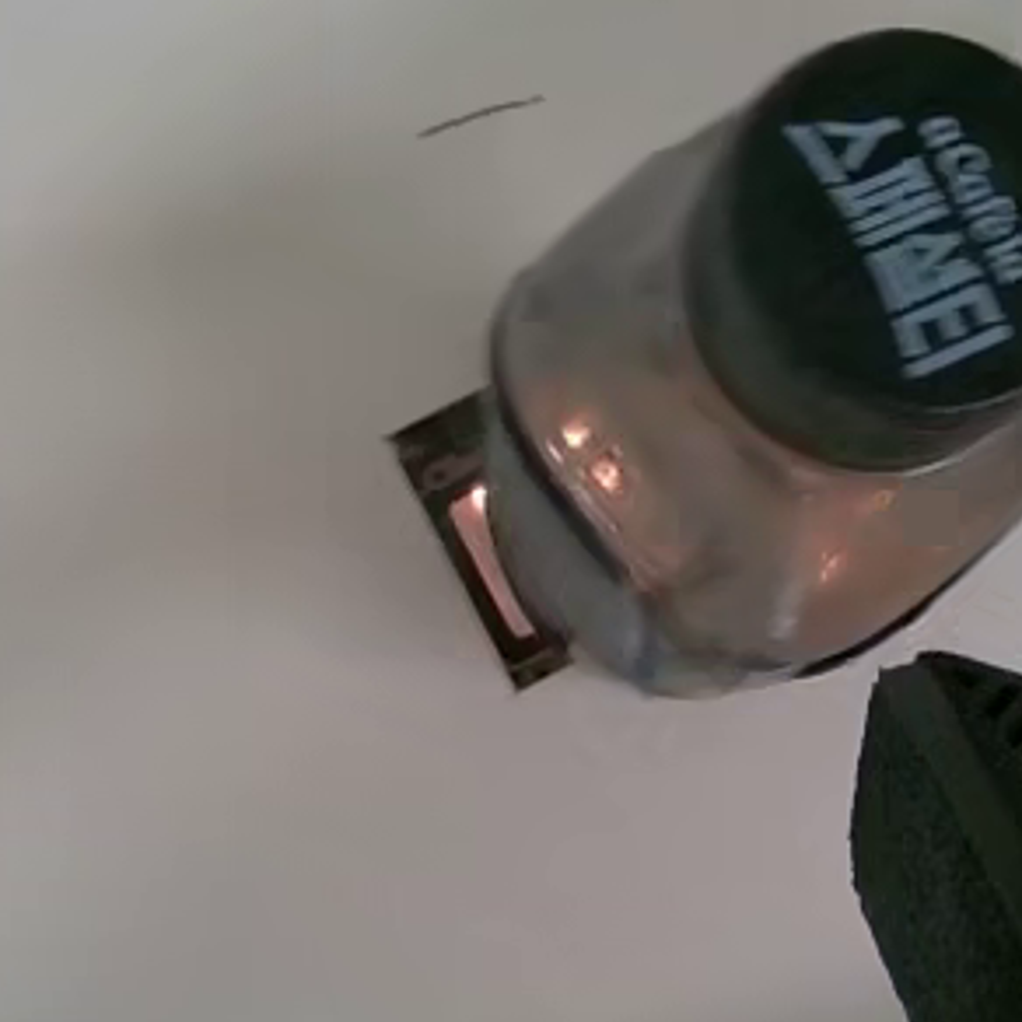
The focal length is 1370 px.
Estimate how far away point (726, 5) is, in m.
0.311
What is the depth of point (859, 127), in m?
0.131
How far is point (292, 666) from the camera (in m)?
0.286
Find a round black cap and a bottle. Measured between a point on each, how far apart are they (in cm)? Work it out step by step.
Round black cap: at (901, 236), depth ≈ 12.8 cm
Bottle: at (792, 390), depth ≈ 12.9 cm
Gap across the image ≈ 1.8 cm
Depth gap = 12.9 − 12.8 = 0.1 cm
Total distance = √(gap across the image² + depth gap²) = √(1.8² + 0.1²) = 1.8 cm
